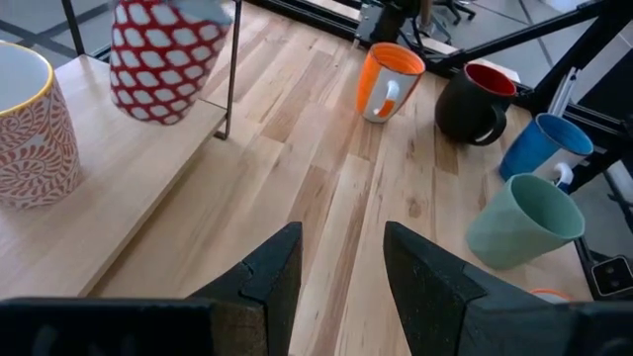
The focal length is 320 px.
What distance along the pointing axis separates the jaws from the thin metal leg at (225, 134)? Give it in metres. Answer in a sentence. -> Along the tool axis, the thin metal leg at (225, 134) sits beyond the tool tip by 0.320 m.
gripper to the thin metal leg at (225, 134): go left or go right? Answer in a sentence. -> Measured against the claw, the thin metal leg at (225, 134) lies left.
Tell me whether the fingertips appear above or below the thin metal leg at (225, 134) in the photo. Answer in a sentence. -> In the photo, the fingertips are below the thin metal leg at (225, 134).
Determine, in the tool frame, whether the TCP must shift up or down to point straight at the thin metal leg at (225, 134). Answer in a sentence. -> In the gripper frame, pointing straight at the thin metal leg at (225, 134) requires the gripper to move down.
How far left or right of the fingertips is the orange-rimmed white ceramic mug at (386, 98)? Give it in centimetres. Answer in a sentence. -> The sideways correction needed to align the end effector with the orange-rimmed white ceramic mug at (386, 98) is 8.4 cm right.
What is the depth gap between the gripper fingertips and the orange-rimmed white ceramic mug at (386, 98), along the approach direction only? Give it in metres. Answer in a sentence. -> The along-axis distance from the fingertips to the orange-rimmed white ceramic mug at (386, 98) works out to 0.368 m.
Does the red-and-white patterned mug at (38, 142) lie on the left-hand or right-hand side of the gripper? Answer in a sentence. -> The red-and-white patterned mug at (38, 142) is positioned to the gripper's left.
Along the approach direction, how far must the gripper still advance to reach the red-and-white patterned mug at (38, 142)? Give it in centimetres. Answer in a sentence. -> Moving straight along its axis, the tool tip reaches the level of the red-and-white patterned mug at (38, 142) after 11.7 cm.
